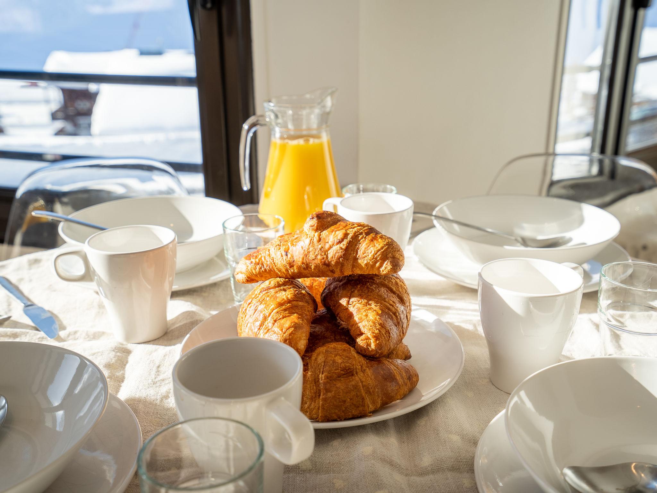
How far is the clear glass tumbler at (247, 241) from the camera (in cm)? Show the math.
Opposite edges: (241, 214), (241, 302)
True span: about 10.8 cm
Apparent span = 302 - 214 = 88 px
Focal length: about 550 px
Distance = focal length * true span / apparent span = 550 * 10.8 / 88 = 67.5 cm
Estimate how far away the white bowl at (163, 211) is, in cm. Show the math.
Opposite edges: (58, 233), (223, 233)
True span: about 26.5 cm
Apparent span = 223 - 58 = 165 px
Distance = focal length * true span / apparent span = 550 * 26.5 / 165 = 88.3 cm
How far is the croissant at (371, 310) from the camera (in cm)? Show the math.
Opposite edges: (321, 301), (411, 301)
True span: about 8.3 cm
Apparent span = 411 - 321 = 90 px
Distance = focal length * true span / apparent span = 550 * 8.3 / 90 = 50.7 cm
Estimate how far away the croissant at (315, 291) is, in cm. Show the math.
Opposite edges: (319, 277), (319, 310)
True span: about 3.6 cm
Apparent span = 310 - 277 = 33 px
Distance = focal length * true span / apparent span = 550 * 3.6 / 33 = 60.0 cm
